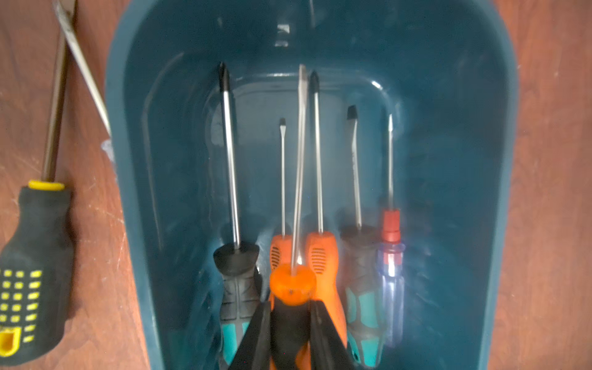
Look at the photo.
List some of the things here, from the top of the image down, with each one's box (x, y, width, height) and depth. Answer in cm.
1. blue plastic bin: [106, 0, 411, 370]; 10.2 cm
2. metal screwdriver: [54, 1, 57, 136]; 11.4 cm
3. metal screwdriver: [213, 63, 47, 306]; 12.1 cm
4. orange screwdriver: [305, 71, 42, 276]; 12.8 cm
5. metal screwdriver: [341, 105, 43, 263]; 13.7 cm
6. metal screwdriver: [377, 114, 28, 233]; 14.1 cm
7. orange screwdriver: [270, 118, 22, 154]; 12.6 cm

